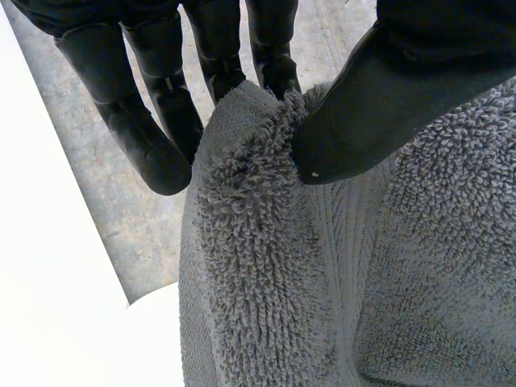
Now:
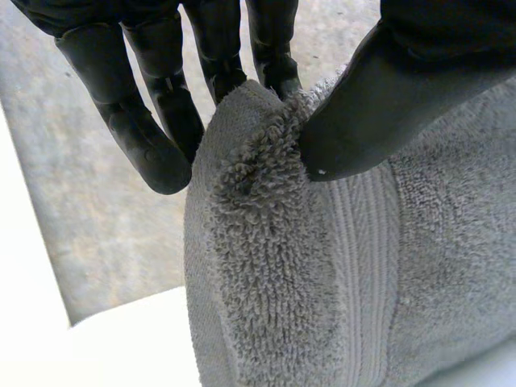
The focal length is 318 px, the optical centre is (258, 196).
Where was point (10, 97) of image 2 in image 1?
[47, 84]
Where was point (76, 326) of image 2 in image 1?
[133, 304]
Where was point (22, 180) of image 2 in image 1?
[68, 164]
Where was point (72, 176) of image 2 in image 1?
[113, 157]
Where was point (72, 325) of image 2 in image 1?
[129, 303]
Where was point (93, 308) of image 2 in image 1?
[147, 286]
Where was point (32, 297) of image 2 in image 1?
[88, 276]
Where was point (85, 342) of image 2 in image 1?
[141, 318]
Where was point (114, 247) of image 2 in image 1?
[161, 224]
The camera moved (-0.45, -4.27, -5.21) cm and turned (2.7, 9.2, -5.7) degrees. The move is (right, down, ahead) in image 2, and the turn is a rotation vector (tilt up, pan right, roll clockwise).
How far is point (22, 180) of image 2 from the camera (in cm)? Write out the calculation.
In image 1: (68, 164)
Lens distortion: small
Without the rotation = (68, 164) rotated by (-2.7, -9.2, 5.7) degrees = (-4, 153)
Parallax in y = 153 − 180 = -27 px
Pixels from centre = 153 − 196 = -43 px
Depth = (focal length × move down − pixels from centre × move ahead) ÷ parallax = (318 × (-4.27) − (-43) × (-5.21)) ÷ (-27) = (-1357.86 − 224.03) ÷ (-27) = -1581.89 ÷ (-27) = 58.6 cm
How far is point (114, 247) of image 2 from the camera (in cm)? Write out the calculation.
In image 1: (161, 224)
Lens distortion: small
Without the rotation = (161, 224) rotated by (-2.7, -9.2, 5.7) degrees = (98, 228)
Parallax in y = 228 − 247 = -19 px
Pixels from centre = 228 − 196 = 32 px
Depth = (focal length × move down − pixels from centre × move ahead) ÷ parallax = (318 × (-4.27) − 32 × (-5.21)) ÷ (-19) = (-1357.86 − (-166.72)) ÷ (-19) = -1191.14 ÷ (-19) = 62.7 cm
